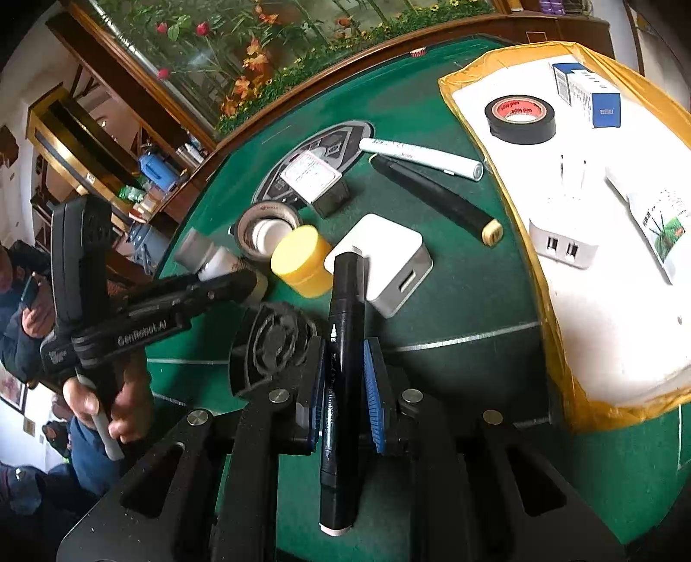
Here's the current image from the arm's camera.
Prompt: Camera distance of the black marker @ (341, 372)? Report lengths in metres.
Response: 0.109m

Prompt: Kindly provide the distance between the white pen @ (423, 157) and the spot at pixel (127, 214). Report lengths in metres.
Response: 2.342m

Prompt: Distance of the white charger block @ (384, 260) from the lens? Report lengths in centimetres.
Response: 13.7cm

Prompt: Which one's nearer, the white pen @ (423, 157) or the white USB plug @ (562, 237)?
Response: the white USB plug

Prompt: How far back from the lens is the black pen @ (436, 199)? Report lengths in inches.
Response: 6.2in

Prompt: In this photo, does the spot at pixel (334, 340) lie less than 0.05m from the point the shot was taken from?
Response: no

